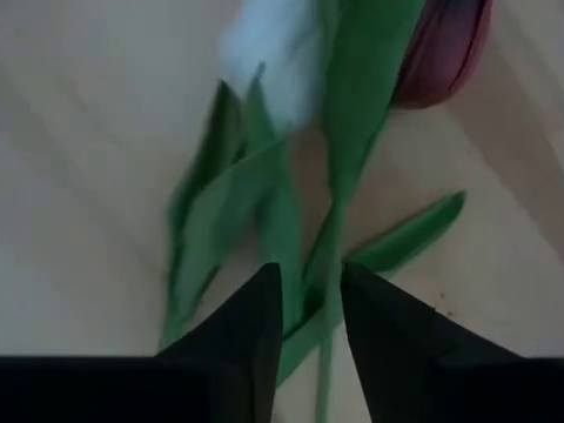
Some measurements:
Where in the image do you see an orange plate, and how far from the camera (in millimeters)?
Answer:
no orange plate in this image
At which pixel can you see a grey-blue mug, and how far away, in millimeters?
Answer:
grey-blue mug not visible
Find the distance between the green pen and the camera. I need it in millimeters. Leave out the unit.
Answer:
not found
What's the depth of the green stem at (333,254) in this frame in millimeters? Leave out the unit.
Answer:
130
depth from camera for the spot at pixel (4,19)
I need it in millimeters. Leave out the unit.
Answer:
118
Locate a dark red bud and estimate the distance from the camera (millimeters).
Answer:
(443,47), 101 mm
